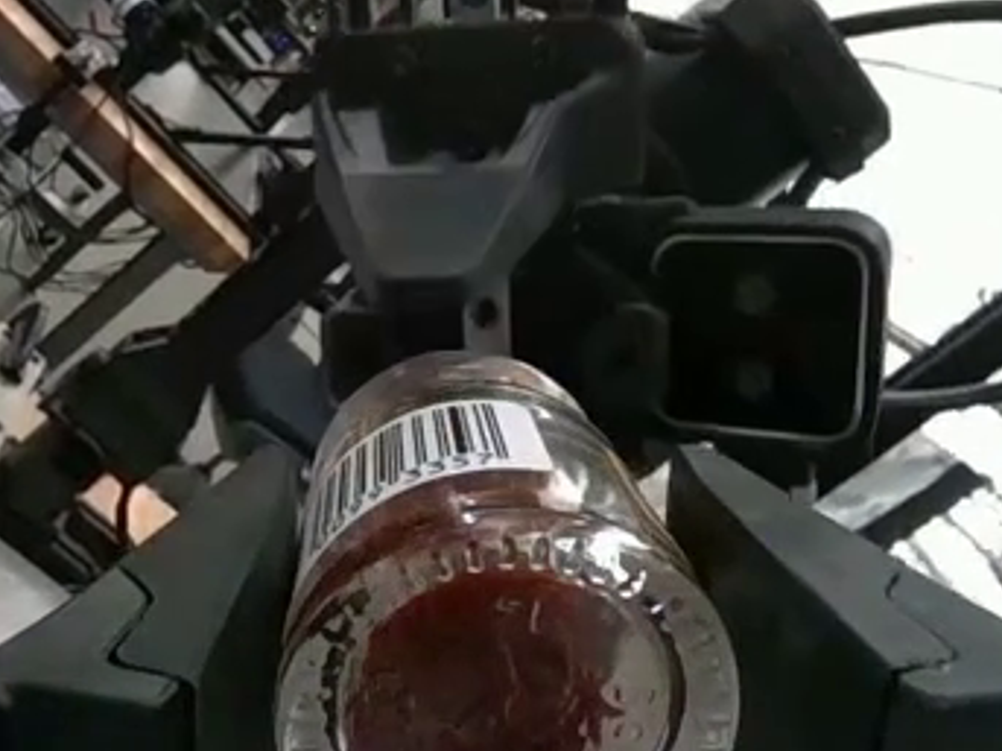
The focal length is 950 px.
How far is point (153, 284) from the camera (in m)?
1.75
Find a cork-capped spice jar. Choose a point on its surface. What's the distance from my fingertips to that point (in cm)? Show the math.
Where the fingertips would meet: pixel (485, 500), depth ~ 11.0 cm
Cork-capped spice jar: pixel (506, 653), depth ~ 7.8 cm
Forward = object depth - fingertip depth = 7.8 - 11.0 = -3.2 cm
Right of the fingertips ~ -0.1 cm
Down from the fingertips ~ 0.7 cm
Straight-line distance = sqrt(forward**2 + right**2 + down**2) = sqrt((-3.2)**2 + (-0.1)**2 + 0.7**2) = 3.3 cm
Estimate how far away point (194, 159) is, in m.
1.73
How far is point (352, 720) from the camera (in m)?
0.08
